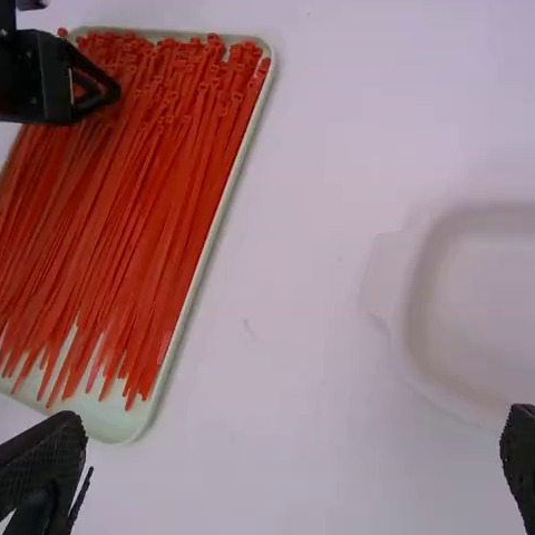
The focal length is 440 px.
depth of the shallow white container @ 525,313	28.9 cm
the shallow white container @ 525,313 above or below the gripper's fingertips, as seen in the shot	Above
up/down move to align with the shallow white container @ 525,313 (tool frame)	Down: 7.8 cm
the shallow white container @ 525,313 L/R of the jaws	Right
